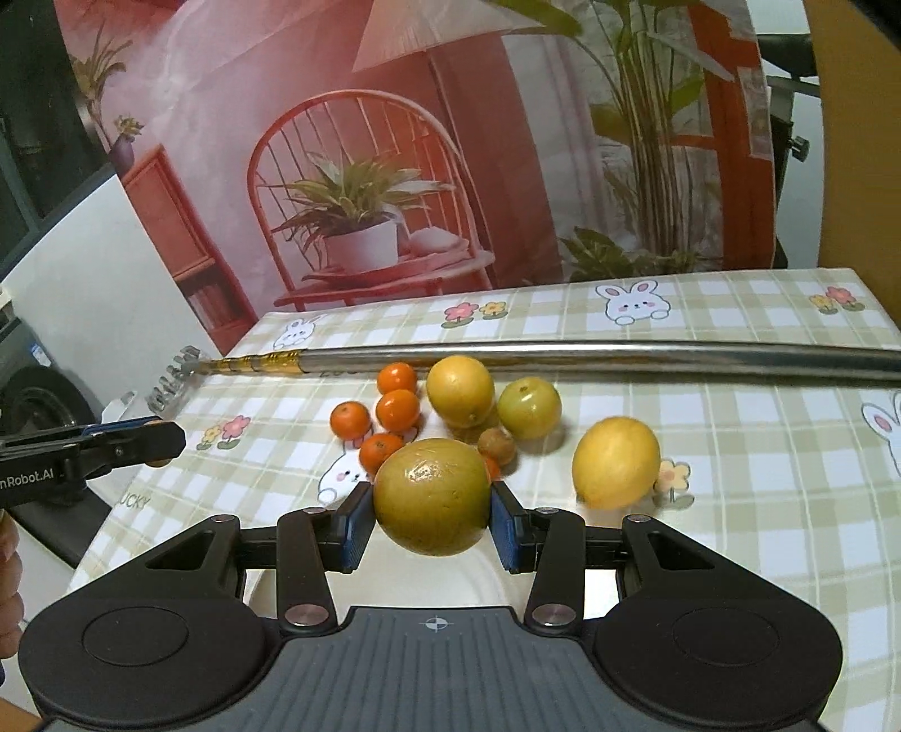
<question>The yellow-green fruit width?
Options: 1.4cm | 2.3cm | 3.6cm</question>
<answer>3.6cm</answer>
<question>When you look at this photo, can you tell me which of the two, the yellow-green fruit or the plate, is positioned farther away from the camera that took it?
Options: the plate | the yellow-green fruit</question>
<answer>the plate</answer>
